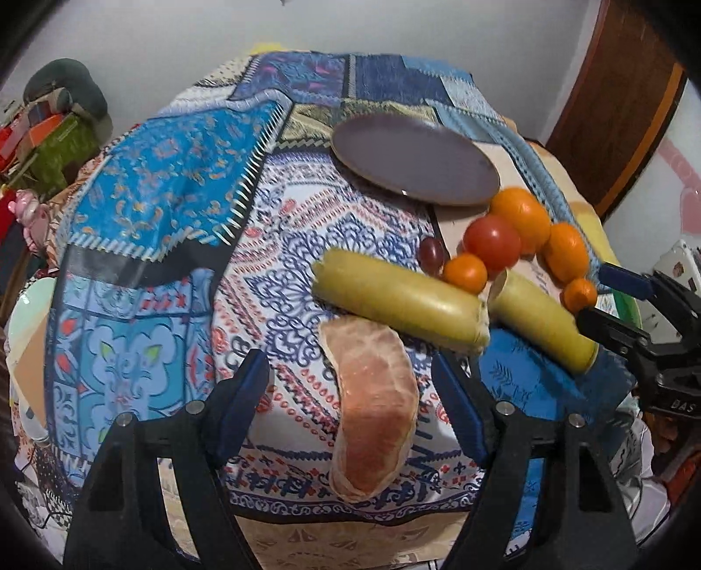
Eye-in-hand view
Guess how far the peeled pomelo segment at (373, 395) is from the lens. Round it.
Answer: about 0.12 m
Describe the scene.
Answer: A table covered with a colourful patchwork-patterned cloth holds a dark round plate, several fruits and two yellow-green cylindrical pieces. A peeled citrus segment lies near the front, between the black jaws of a gripper. Behind the table are a pale wall and a brown door-like panel.
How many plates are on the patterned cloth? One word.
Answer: One
how far is it the purple plate at (414, 160) to the peeled pomelo segment at (373, 395)
Round it.
Answer: about 0.25 m
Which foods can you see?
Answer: Citrus segment, tomato, small orange fruits, a dark red grape-like fruit
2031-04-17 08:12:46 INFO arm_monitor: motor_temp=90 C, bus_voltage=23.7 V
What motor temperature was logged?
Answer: The logged motor temperature was 90 C.
